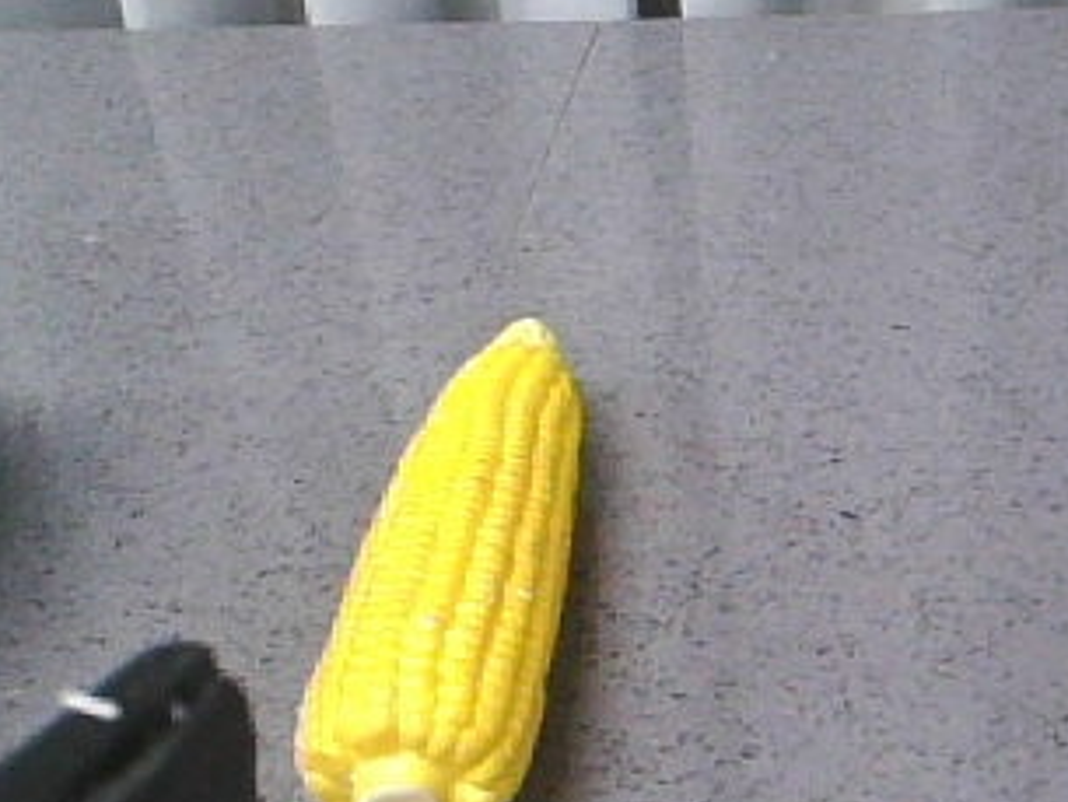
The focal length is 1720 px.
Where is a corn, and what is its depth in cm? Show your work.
Position in the image: (449, 586)
Endpoints: (357, 552), (560, 628)
Apparent size = sqrt((560 - 357)^2 + (628 - 552)^2) = 217 px
True size: about 4.9 cm
Depth = focal length * true size / apparent size = 1720 * 4.9 / 217 = 38.8 cm
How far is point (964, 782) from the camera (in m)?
0.381
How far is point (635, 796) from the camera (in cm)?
38.3
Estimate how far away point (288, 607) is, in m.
0.442
